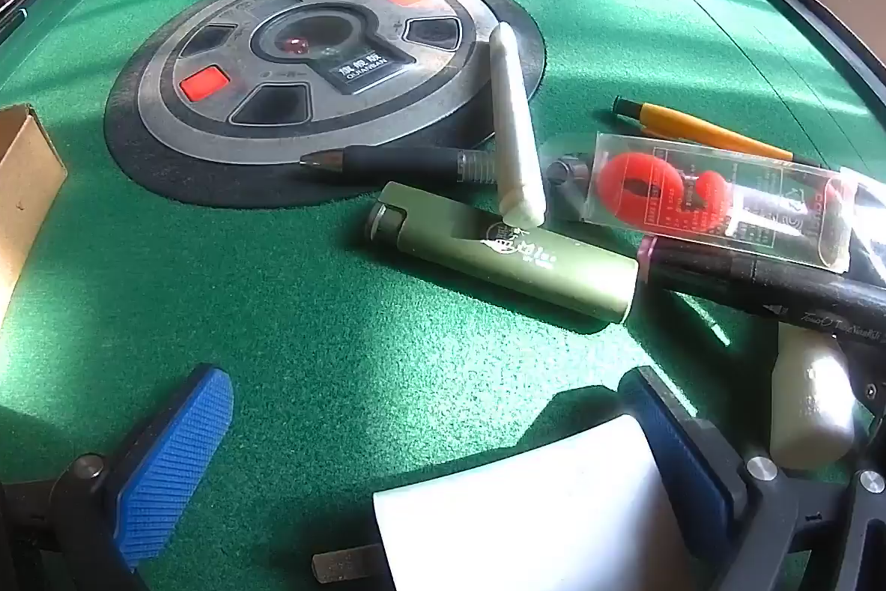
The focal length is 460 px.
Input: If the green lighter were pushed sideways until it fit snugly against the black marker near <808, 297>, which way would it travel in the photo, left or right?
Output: right
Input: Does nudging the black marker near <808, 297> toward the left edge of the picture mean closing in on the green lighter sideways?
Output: yes
